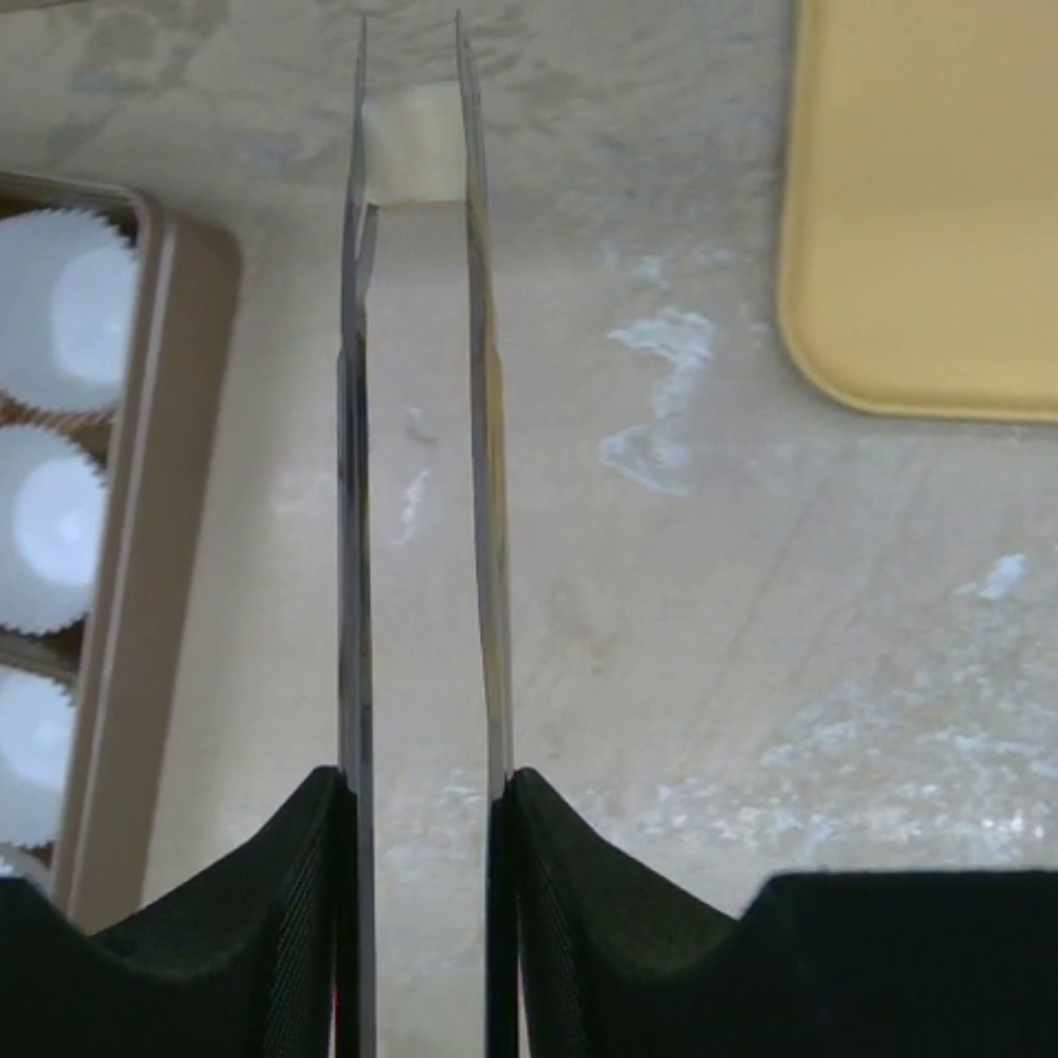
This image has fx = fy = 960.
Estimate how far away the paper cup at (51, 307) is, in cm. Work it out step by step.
Physical size ≈ 6.7 cm
Opposite edges: (51, 210), (51, 408)
Size in the image = 408 - 210 = 198 px
Distance = focal length · physical size / size in the image = 960 · 6.7 / 198 = 32.5 cm
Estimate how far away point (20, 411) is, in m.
0.344
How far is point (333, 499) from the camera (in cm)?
34.1
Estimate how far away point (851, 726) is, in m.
0.304
